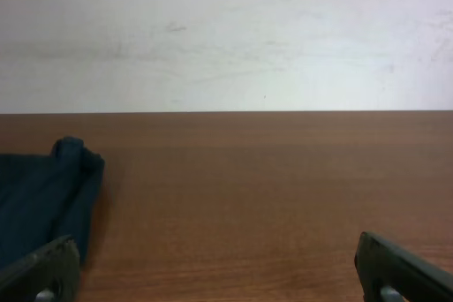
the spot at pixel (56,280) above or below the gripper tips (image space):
below
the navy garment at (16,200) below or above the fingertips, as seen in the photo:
above
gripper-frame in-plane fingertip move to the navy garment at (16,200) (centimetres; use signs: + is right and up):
-20.2, -9.8
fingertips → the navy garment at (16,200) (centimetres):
27.5
